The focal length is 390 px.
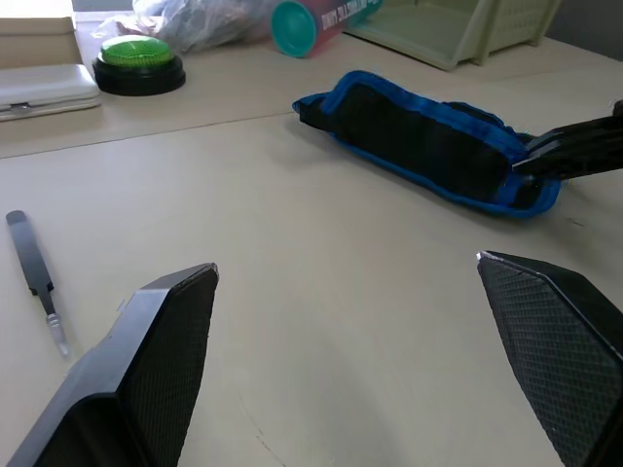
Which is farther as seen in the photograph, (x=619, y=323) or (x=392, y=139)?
(x=392, y=139)

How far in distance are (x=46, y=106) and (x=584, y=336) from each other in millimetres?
365

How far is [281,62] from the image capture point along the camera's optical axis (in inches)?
17.78

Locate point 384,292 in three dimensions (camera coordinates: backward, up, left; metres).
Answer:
(-0.201, -0.032, -0.039)

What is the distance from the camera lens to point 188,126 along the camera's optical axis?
0.315 meters

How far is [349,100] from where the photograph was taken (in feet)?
0.976

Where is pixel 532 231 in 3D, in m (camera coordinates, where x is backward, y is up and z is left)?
(-0.259, 0.000, -0.152)

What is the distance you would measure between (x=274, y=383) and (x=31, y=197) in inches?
7.50

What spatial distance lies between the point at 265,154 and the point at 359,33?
0.354m

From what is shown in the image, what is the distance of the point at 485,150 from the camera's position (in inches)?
10.50

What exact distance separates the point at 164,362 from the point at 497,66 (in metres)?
0.599

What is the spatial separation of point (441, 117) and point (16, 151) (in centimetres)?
30.8

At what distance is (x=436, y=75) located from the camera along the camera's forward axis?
18.65 inches

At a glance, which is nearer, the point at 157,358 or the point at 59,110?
the point at 157,358

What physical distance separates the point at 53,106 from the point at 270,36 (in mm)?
281

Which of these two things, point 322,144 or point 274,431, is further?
point 322,144

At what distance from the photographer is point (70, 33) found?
33.2cm

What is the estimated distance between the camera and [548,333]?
7.1cm

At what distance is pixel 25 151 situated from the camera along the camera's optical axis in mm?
267

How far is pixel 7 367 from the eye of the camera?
0.499 ft

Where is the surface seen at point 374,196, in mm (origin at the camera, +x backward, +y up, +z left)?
(-269, 25, -44)

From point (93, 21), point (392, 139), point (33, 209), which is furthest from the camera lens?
point (93, 21)

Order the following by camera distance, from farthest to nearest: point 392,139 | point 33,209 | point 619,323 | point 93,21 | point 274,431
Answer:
point 93,21
point 392,139
point 33,209
point 274,431
point 619,323
